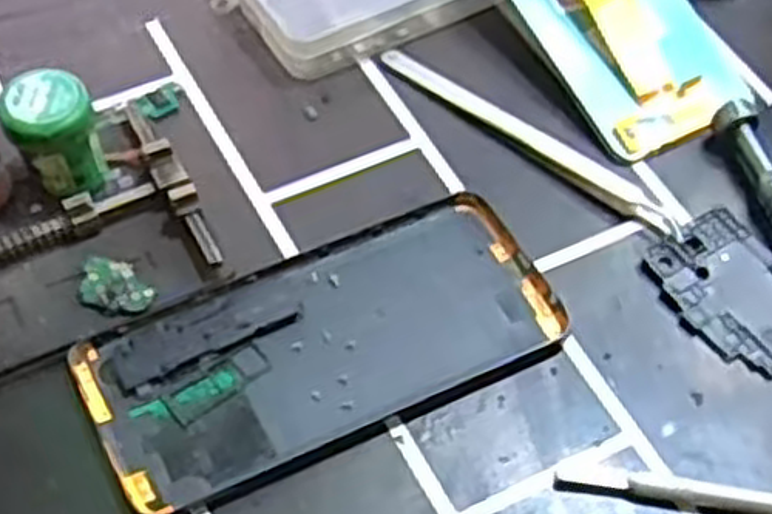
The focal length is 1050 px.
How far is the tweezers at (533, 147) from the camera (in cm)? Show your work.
Edges: (388, 53), (677, 230)
Real size across the line of sight ≈ 13.4 cm
Size in the image = sqrt((677 - 388)^2 + (230 - 53)^2) = 339 px
Distance = focal length * real size / size in the image = 1050 * 13.4 / 339 = 41.5 cm
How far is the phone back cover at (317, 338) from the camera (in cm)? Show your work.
Edges: (100, 446), (531, 261)
Real size across the line of sight ≈ 16.3 cm
Size in the image = sqrt((531 - 100)^2 + (446 - 261)^2) = 469 px
Distance = focal length * real size / size in the image = 1050 * 16.3 / 469 = 36.5 cm
